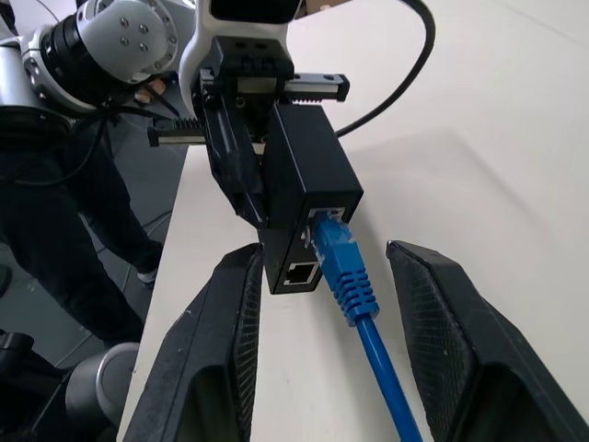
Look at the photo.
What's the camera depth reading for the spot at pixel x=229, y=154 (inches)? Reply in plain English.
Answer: I'd estimate 5.4 inches.
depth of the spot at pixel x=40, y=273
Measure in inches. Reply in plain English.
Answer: Around 31.9 inches.
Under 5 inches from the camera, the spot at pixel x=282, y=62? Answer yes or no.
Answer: No
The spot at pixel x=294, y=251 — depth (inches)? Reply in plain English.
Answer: That's 4.9 inches.
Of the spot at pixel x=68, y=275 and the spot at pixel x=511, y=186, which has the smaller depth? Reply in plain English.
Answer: The closer one is the spot at pixel x=511, y=186.
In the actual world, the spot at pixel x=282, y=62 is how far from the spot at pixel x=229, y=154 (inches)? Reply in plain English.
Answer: approx 2.0 inches
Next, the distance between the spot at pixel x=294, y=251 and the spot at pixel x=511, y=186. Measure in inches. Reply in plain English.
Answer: Somewhere around 7.7 inches.
